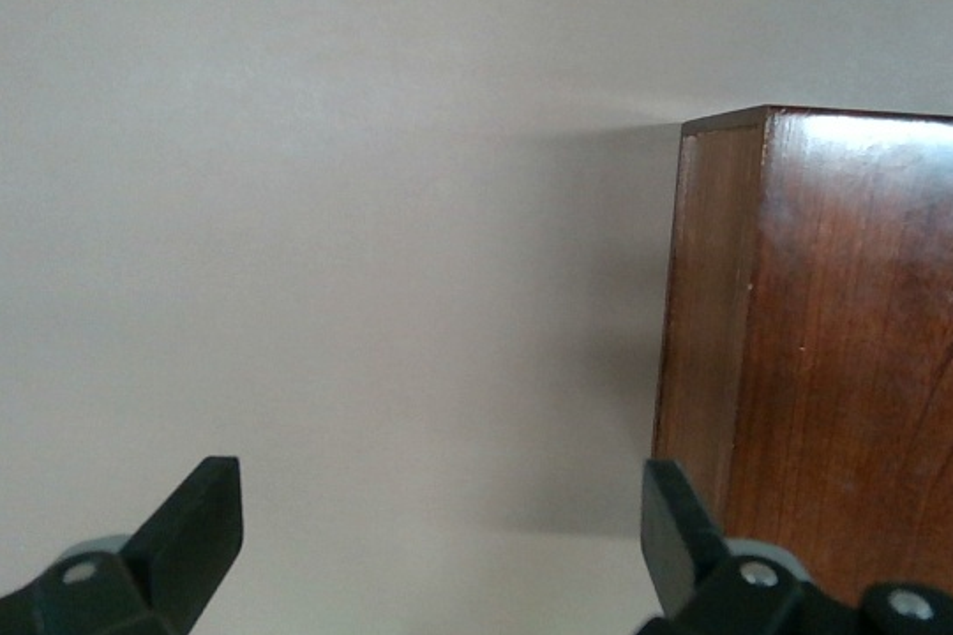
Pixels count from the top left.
How far is the block in front of your fingers, counting only the direction they point (cm)?
=> 26.6cm
is the gripper right of the block
=> nope
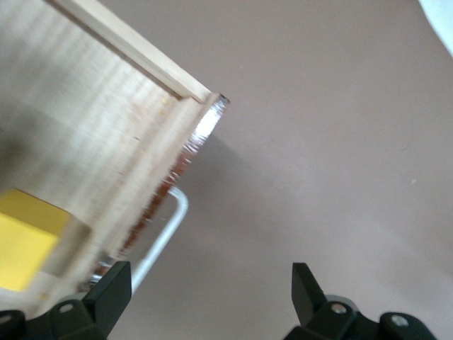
How far is the yellow block in front of your fingers, counting only the direction they point (cm)?
=> 3.6cm
is the gripper right of the yellow block
=> yep
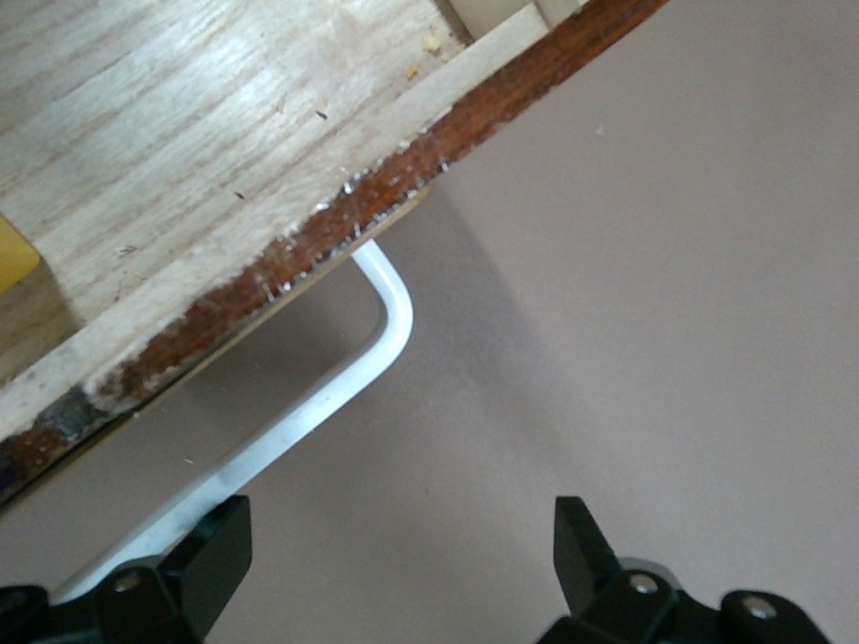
How far is the yellow block in front of your fingers, counting only the direction they point (cm)?
=> 6.6cm
is the gripper right of the yellow block
=> yep
